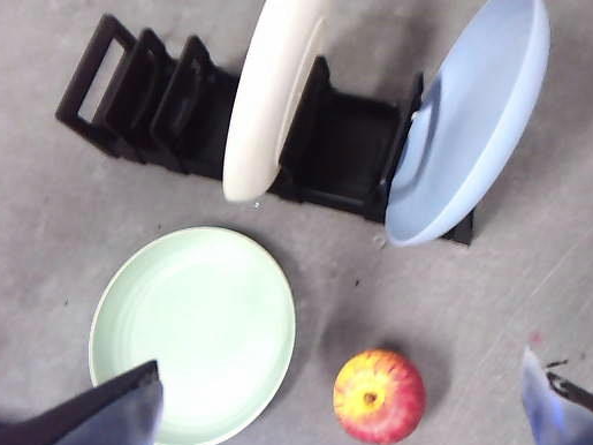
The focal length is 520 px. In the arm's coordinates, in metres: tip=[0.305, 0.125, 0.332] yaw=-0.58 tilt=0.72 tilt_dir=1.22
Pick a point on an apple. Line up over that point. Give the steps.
Apple: at (378, 397)
Where the gripper would land: (413, 425)
Gap right in the picture ≈ -0.024 m
Gap up in the picture ≈ 0.019 m
Picture right, in the arm's axes = (cos(yaw), sin(yaw)) = (cos(-0.58), sin(-0.58)) = (0.836, -0.548)
Picture up, in the arm's axes = (-sin(yaw), cos(yaw)) = (0.548, 0.836)
Move = gap right × picture right + gap up × picture up = -0.024 × (0.836, -0.548) + 0.019 × (0.548, 0.836) = (-0.010, 0.029) m
Goal = tip + move = (0.305, 0.125) + (-0.010, 0.029) = (0.295, 0.154) m
Length of the move = √((-0.010)² + 0.029²) = 0.031 m
Lined up before the move (within 0.02 m)? 0.031 ≥ 0.02, so no
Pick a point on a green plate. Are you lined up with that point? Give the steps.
Green plate: at (195, 334)
Where the gripper would land: (413, 425)
Gap right in the picture ≈ -0.204 m
Gap up in the picture ≈ 0.083 m
Picture right, in the arm's axes = (cos(yaw), sin(yaw)) = (cos(-0.58), sin(-0.58)) = (0.836, -0.548)
Picture up, in the arm's axes = (-sin(yaw), cos(yaw)) = (0.548, 0.836)
Move = gap right × picture right + gap up × picture up = -0.204 × (0.836, -0.548) + 0.083 × (0.548, 0.836) = (-0.125, 0.181) m
Goal = tip + move = (0.305, 0.125) + (-0.125, 0.181) = (0.180, 0.306) m
Length of the move = √((-0.125)² + 0.181²) = 0.220 m
Lined up (within 0.02 m)? 0.220 ≥ 0.02, so no
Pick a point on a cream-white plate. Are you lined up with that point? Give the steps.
Cream-white plate: at (272, 92)
Where the gripper would land: (413, 425)
Gap right in the picture ≈ -0.077 m
Gap up in the picture ≈ 0.202 m
Picture right, in the arm's axes = (cos(yaw), sin(yaw)) = (cos(-0.58), sin(-0.58)) = (0.836, -0.548)
Picture up, in the arm's axes = (-sin(yaw), cos(yaw)) = (0.548, 0.836)
Move = gap right × picture right + gap up × picture up = -0.077 × (0.836, -0.548) + 0.202 × (0.548, 0.836) = (0.046, 0.211) m
Goal = tip + move = (0.305, 0.125) + (0.046, 0.211) = (0.351, 0.336) m
Length of the move = √(0.046² + 0.211²) = 0.216 m
Lined up (within 0.02 m)? 0.216 ≥ 0.02, so no
